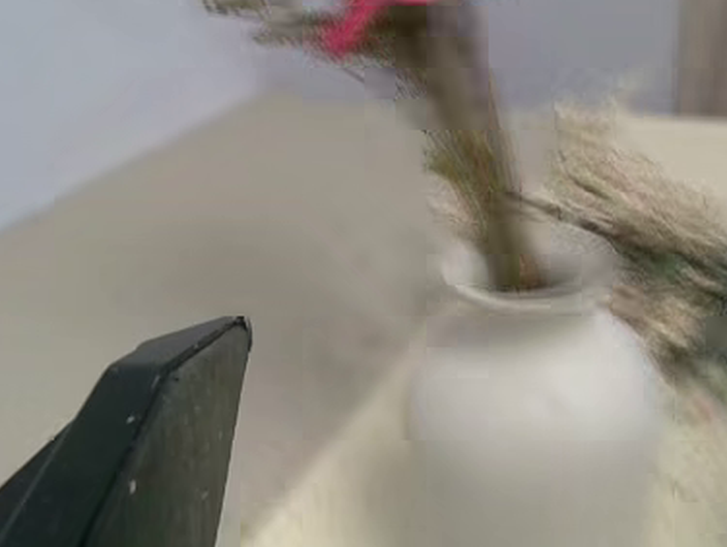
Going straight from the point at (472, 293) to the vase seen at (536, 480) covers 0.048 m.
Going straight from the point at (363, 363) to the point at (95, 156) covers 0.422 m.
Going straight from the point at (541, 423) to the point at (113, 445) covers 0.130 m.
